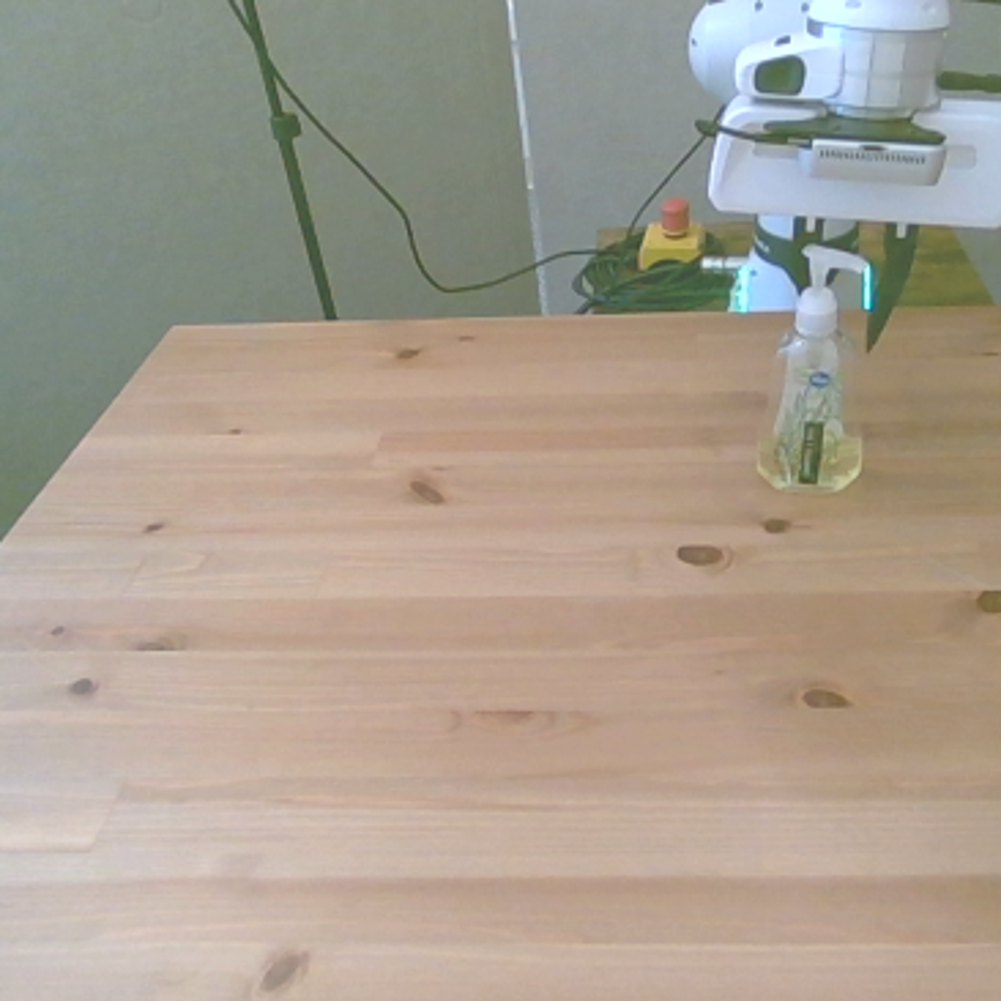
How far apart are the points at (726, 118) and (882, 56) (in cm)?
10.3
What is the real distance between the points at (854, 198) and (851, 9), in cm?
12.1
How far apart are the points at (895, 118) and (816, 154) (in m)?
0.055
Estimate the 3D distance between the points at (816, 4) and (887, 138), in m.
0.094
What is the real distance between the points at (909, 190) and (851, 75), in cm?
9.1
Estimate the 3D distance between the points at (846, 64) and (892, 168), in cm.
8.0
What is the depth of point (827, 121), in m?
0.681
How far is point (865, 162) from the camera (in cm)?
69.0
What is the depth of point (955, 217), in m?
0.699
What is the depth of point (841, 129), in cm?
67.4
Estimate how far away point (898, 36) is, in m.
0.629
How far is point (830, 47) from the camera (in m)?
0.645
